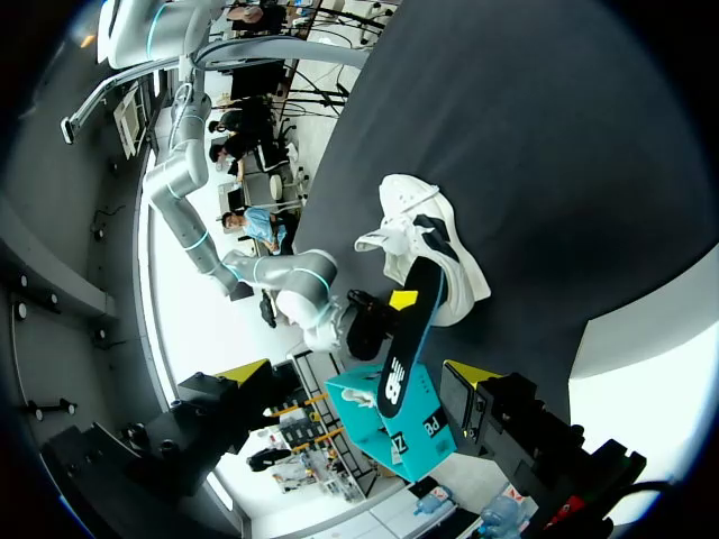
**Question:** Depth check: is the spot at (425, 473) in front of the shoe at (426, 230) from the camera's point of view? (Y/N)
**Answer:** N.

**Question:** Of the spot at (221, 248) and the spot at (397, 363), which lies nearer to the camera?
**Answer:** The spot at (397, 363).

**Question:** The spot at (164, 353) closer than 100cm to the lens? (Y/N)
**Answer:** N.

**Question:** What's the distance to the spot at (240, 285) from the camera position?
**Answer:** 310cm.

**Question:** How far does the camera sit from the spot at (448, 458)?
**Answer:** 166cm.

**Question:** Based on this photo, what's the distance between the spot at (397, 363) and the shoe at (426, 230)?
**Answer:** 20cm.

